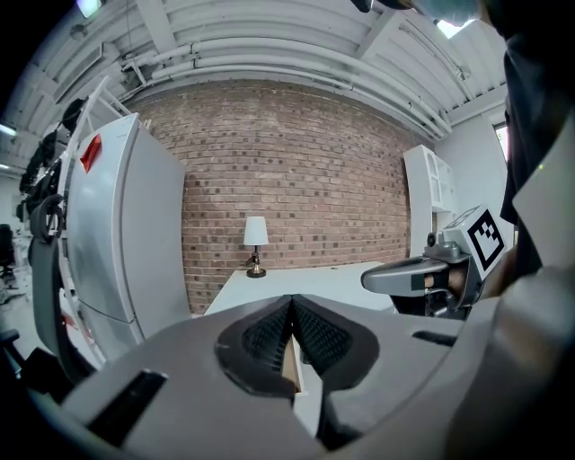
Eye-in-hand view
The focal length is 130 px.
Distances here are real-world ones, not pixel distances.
The segment joining the point at <307, 175> and the point at <286, 197> has a length of 26.0 cm.
The point at <286, 197> has a depth from the camera of 102.0 cm.
Looking through the camera, the point at <375, 222> is about 118.5 cm away.
By my estimate, the point at <295, 102> is 103.1 cm from the camera.
Straight-line distance, the point at <336, 216> to the point at <375, 222>: 44.7 cm.
